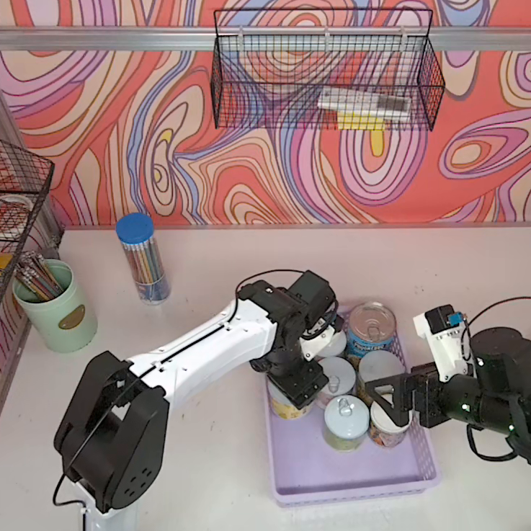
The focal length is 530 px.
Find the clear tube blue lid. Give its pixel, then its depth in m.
(135, 233), 0.944 m
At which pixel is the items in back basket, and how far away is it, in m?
(357, 109), 0.922 m
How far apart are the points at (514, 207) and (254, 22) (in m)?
0.73
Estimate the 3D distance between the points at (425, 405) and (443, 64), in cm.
65.1
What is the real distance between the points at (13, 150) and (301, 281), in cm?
51.3
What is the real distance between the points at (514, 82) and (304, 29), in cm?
42.1
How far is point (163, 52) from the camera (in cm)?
95.4
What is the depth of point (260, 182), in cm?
118.4
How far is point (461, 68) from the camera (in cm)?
98.1
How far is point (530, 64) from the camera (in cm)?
97.1
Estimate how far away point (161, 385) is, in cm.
50.1
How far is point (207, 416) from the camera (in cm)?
92.5
